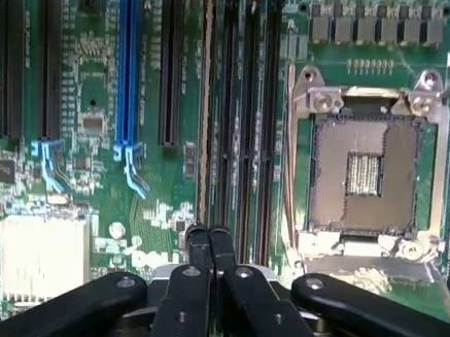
Edge to edge, how wide is the empty socket at x=370, y=173 in centimetres? Number only. 4.7
Next, the distance between the empty socket at x=370, y=173 and the thin pale strip at x=205, y=74. (in centimetres) Number only. 9.3
please estimate depth for the thin pale strip at x=205, y=74
(in centimetres) Number only. 19.7
